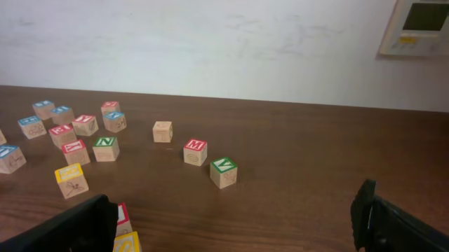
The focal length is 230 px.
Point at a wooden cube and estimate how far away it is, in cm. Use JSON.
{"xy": [72, 183], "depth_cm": 30.6}
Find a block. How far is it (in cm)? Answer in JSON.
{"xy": [195, 148], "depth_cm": 37.3}
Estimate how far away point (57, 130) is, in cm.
40.1
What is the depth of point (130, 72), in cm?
61.3
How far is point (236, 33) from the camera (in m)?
0.549
